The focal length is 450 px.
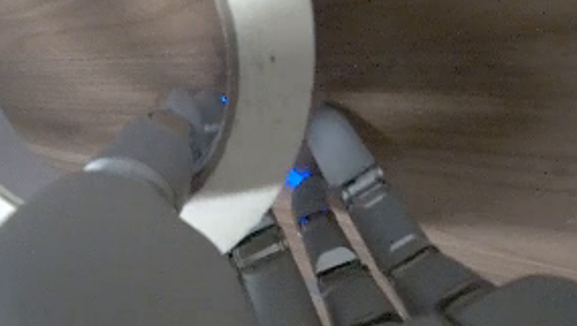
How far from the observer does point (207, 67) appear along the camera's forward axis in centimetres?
14.8

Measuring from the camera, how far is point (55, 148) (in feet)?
0.82

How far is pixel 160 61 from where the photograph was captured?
0.16 meters

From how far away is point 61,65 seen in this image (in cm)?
18.7

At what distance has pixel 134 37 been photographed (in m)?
0.15

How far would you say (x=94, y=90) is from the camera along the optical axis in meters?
0.19

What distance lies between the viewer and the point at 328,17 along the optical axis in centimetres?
11.8

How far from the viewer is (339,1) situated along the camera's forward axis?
0.375 feet

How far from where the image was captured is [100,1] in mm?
150
